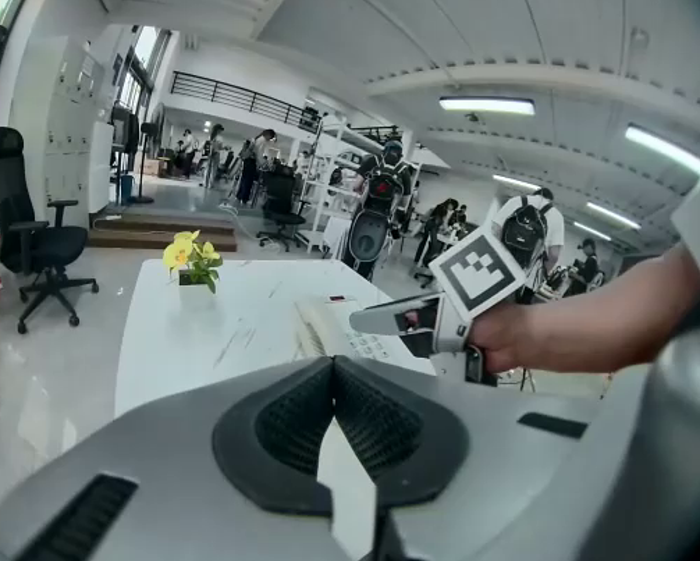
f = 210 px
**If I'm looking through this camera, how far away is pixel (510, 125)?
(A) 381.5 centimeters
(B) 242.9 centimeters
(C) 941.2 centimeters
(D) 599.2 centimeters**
(B) 242.9 centimeters

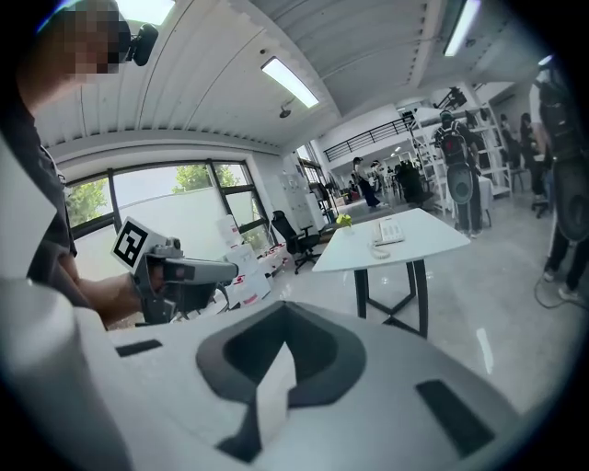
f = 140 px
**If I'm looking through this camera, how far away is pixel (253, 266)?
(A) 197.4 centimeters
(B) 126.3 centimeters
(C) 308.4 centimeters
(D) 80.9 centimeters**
(A) 197.4 centimeters

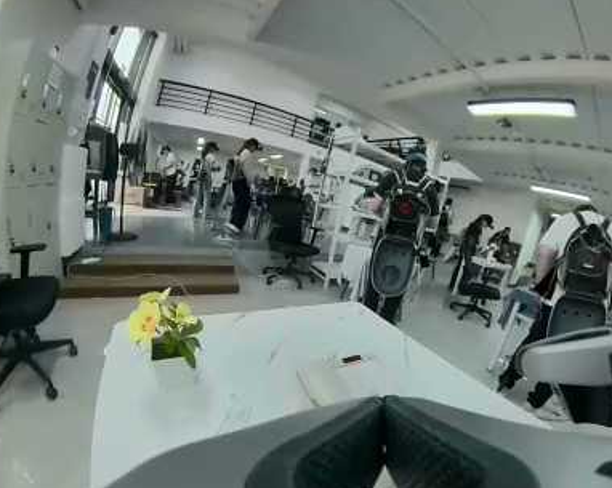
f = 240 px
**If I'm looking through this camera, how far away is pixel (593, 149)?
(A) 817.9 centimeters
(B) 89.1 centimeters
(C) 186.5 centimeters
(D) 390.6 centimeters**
(C) 186.5 centimeters

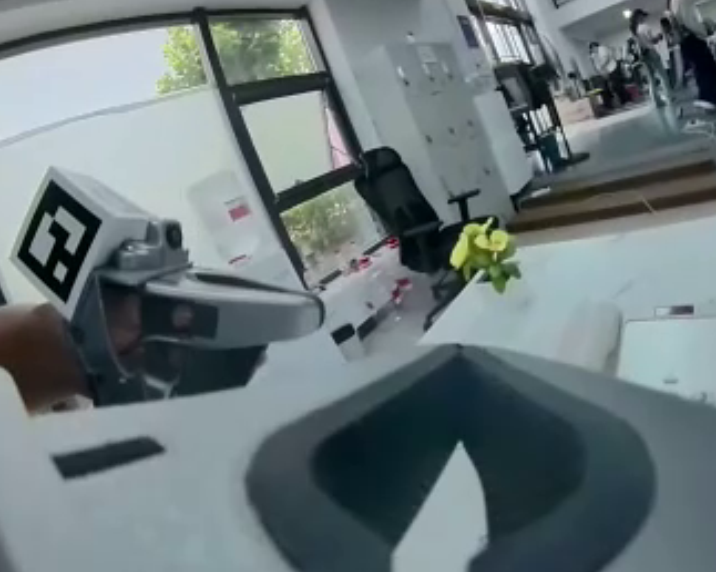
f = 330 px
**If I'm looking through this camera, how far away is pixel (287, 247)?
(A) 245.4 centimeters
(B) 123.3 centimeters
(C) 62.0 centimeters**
(A) 245.4 centimeters

